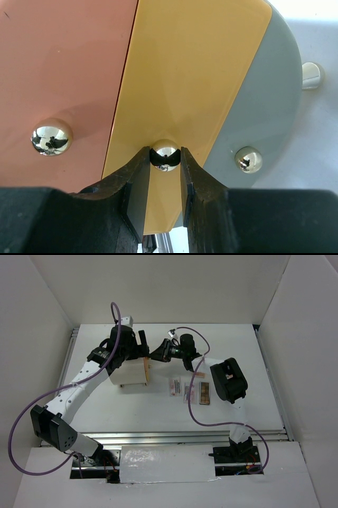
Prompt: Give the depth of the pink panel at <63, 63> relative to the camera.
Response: 4.1 in

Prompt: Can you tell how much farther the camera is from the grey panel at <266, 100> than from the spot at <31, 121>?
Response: 1.5 in

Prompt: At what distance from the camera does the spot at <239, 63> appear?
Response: 5.1 in

